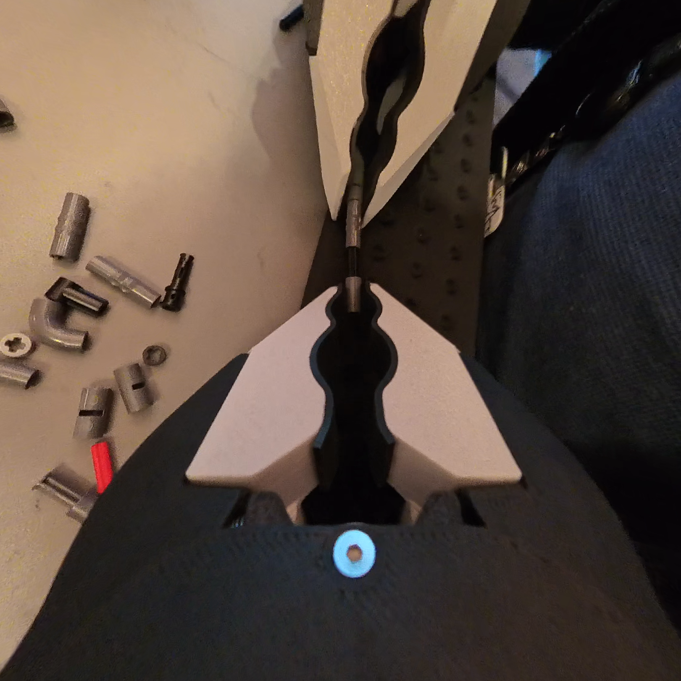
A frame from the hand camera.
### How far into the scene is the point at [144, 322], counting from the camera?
Approximately 132 millimeters.

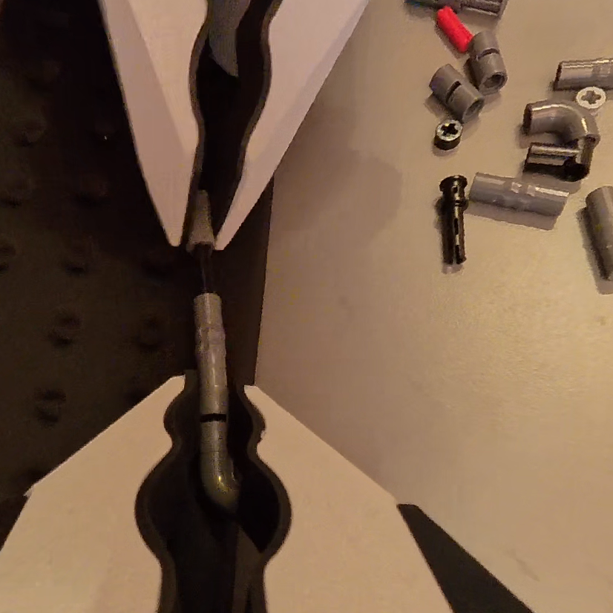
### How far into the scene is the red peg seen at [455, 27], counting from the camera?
Approximately 212 millimeters.

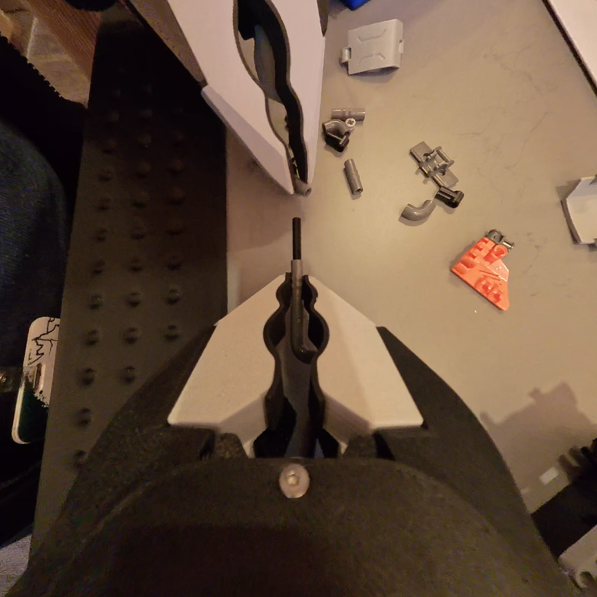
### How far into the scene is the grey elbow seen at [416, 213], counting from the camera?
Approximately 168 millimeters.

